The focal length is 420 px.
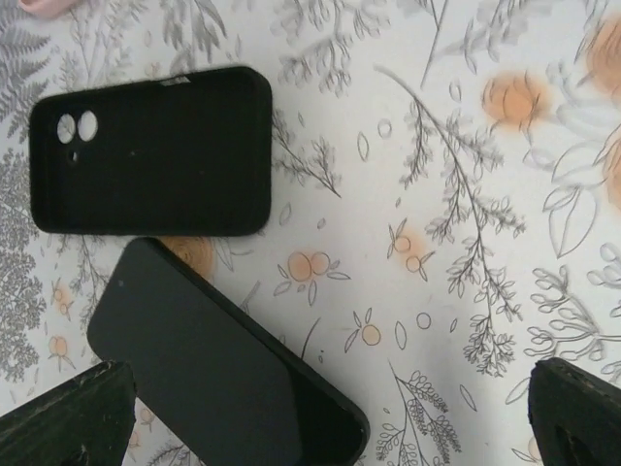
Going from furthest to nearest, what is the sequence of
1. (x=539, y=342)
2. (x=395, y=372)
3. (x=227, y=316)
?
(x=227, y=316)
(x=395, y=372)
(x=539, y=342)

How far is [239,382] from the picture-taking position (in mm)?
191

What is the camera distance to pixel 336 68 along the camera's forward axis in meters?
0.18

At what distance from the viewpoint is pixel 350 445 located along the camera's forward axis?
171mm

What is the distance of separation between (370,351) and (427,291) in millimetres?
35

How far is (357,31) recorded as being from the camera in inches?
6.93

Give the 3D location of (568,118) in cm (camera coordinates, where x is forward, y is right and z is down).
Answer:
(14.6, 9.2, -4.1)

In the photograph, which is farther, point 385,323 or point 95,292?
point 95,292

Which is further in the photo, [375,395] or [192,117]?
[192,117]

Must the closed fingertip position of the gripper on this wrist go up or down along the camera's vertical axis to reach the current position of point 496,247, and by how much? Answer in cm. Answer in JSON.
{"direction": "up", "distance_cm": 2.9}

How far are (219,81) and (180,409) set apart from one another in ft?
0.52

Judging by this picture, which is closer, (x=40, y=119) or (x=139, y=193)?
(x=139, y=193)

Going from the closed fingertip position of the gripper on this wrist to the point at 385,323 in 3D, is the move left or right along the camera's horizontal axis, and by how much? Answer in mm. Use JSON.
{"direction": "right", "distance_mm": 26}

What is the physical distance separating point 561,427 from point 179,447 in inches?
7.48

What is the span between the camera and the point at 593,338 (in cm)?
14.3

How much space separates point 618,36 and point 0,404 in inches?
14.73

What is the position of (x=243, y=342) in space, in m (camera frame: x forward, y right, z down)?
(0.190, -0.030, 0.049)

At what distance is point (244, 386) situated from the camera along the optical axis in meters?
0.19

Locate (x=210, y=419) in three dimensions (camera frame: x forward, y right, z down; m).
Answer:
(0.198, -0.047, 0.087)

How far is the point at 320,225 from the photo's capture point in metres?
0.18

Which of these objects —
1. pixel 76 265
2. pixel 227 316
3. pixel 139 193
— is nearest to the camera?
pixel 227 316

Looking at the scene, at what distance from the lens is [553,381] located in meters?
0.08

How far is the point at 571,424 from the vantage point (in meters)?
0.08

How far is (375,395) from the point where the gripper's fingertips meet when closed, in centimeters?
8.9

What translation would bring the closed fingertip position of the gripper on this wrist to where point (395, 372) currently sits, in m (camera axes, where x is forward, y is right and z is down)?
(0.076, 0.030, 0.023)
